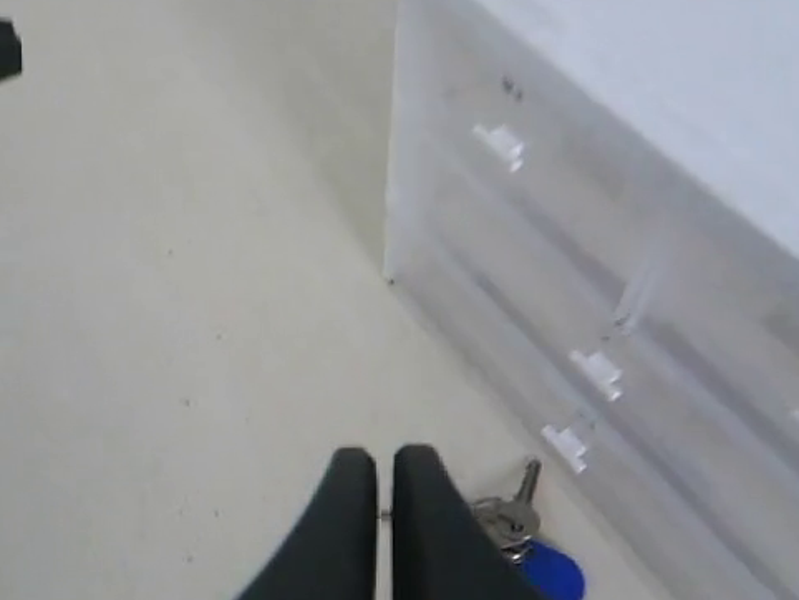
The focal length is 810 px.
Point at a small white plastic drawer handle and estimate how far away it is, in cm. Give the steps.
Position in the image: (503, 145)
Edge pixels: (486, 126), (522, 163)
Size in pixels = sqrt((522 - 486)^2 + (163 - 126)^2) = 52 px
True size: about 2.4 cm
Distance = focal length * true size / size in pixels = 810 * 2.4 / 52 = 37.4 cm
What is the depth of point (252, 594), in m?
0.078
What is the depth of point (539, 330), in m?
0.435
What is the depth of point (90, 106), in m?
0.660
